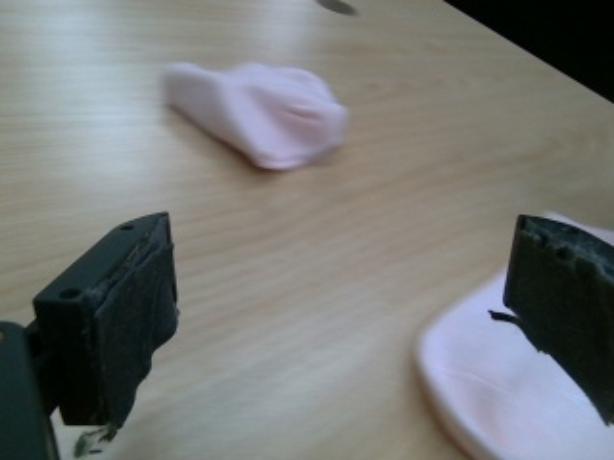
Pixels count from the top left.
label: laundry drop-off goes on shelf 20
Of the two, pixel (474,79) and pixel (317,326), which one is farther back?
Pixel (474,79)
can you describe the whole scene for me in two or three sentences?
two dark gripper fingers with worn, ragged pads are spread open above a light wood-look surface. a crumpled pale pink piece of fabric lies further back, and another soft-looking pale pink item lies at the lower right, partly behind the right finger. the top right corner is dark.
Answer this for the image: pixel (45,131) closer to the camera than pixel (219,370)? (Y/N)
N
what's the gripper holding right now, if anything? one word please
nothing
What's the camera depth reading for pixel (137,246)?
Approximately 7.9 centimetres
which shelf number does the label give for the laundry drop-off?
the label says shelf 20.
Distance, the spot at (507,382) to pixel (45,131)?
Approximately 22.5 centimetres
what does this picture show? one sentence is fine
it shows an open black gripper over a light wooden surface with two pale pink, soft-looking items on it.
